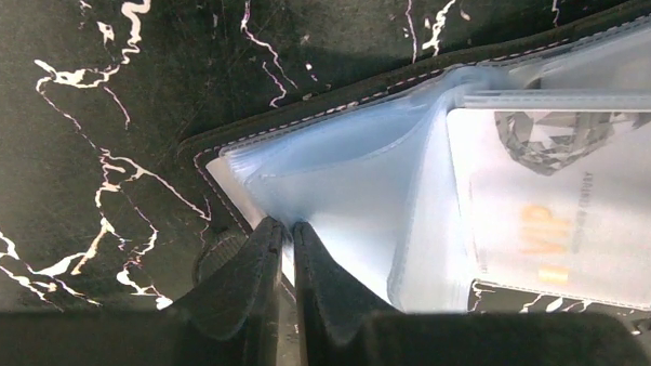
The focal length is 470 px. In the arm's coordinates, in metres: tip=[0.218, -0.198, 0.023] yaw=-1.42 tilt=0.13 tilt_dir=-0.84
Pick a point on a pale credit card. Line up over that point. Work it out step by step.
Pale credit card: pixel (586, 182)
Where the gripper would land: (283, 214)
Error right in the picture ≈ 0.075 m
Error up in the picture ≈ 0.033 m
Picture right, in the arm's axes = (cos(yaw), sin(yaw)) = (cos(-1.42), sin(-1.42)) = (0.150, -0.989)
Picture up, in the arm's axes = (-sin(yaw), cos(yaw)) = (0.989, 0.150)
Move = error right × picture right + error up × picture up = 0.075 × (0.150, -0.989) + 0.033 × (0.989, 0.150) = (0.044, -0.069) m
Target = tip + move = (0.218, -0.198) + (0.044, -0.069) = (0.262, -0.267) m
Length of the move = √(0.044² + (-0.069)²) = 0.082 m
Already lined up (within 0.02 m)? 0.082 ≥ 0.02, so no
